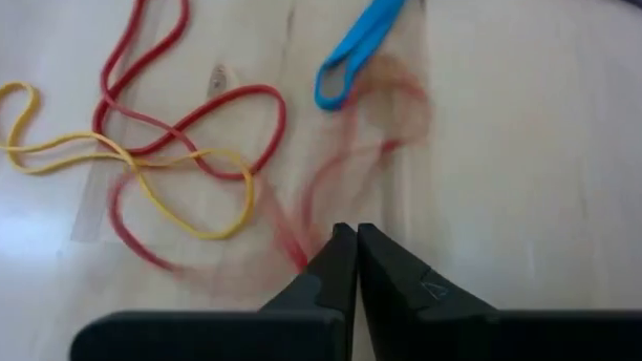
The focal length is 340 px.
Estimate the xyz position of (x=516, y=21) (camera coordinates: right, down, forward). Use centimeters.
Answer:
(7.6, -6.1, 12.9)

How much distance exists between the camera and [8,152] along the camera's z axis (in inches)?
5.73

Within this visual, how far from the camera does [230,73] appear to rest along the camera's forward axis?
141mm

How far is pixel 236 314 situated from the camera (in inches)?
1.40

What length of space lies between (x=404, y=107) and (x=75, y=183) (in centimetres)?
13.2

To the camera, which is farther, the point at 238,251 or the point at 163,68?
the point at 163,68

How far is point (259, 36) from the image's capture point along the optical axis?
145 mm

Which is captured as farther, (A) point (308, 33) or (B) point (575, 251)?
(A) point (308, 33)

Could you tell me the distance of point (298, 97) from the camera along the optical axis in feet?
0.436

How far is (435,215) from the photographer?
0.364 feet

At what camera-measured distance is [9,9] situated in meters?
0.174

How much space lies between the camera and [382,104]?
12.6cm

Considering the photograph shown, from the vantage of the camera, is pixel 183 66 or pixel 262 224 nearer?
pixel 262 224

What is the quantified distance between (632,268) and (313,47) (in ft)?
0.430

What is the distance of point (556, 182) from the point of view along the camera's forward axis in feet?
0.355

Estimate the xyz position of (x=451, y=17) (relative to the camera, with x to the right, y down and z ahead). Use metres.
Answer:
(0.052, -0.065, 0.134)

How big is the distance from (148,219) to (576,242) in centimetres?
14.4

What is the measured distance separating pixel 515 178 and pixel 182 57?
14.1 cm

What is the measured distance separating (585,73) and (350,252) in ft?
0.356

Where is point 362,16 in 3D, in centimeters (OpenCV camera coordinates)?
(1.7, -6.7, 13.8)

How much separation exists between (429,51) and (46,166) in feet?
0.529
